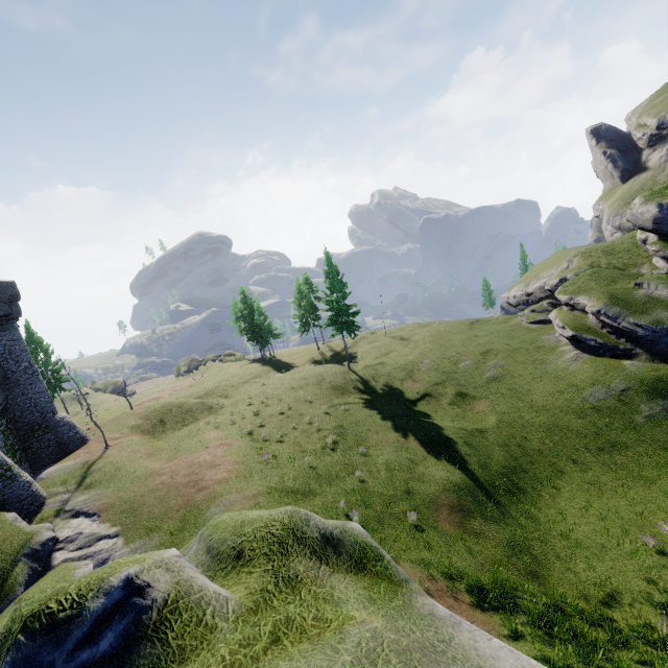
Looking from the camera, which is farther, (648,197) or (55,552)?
(648,197)

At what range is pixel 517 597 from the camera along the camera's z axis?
14703mm

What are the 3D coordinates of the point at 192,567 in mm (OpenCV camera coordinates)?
(-1200, 1979, 2834)

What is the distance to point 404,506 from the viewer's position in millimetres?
20000

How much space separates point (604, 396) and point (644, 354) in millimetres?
5563

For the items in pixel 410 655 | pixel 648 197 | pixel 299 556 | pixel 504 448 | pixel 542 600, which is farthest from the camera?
pixel 648 197

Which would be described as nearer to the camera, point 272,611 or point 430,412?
point 272,611

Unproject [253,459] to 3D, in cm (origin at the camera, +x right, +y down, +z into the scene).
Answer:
(-557, 866, 2300)

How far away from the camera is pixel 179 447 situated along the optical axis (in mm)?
28453

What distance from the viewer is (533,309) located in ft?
147

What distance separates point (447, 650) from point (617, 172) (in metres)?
75.5

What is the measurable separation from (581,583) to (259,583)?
21.0 metres

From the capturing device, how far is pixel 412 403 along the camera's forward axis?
33.9 metres

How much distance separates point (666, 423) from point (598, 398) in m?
4.21

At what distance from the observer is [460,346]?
141 ft

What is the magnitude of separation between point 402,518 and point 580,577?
886cm

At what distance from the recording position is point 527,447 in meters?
25.7

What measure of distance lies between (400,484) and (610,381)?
65.9 feet

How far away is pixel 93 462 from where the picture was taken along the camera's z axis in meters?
26.1

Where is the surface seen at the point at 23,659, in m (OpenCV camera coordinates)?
(-1.78, 1.86, 1.91)

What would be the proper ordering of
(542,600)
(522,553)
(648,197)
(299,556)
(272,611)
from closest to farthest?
(272,611) < (299,556) < (542,600) < (522,553) < (648,197)

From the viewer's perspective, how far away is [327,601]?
259cm
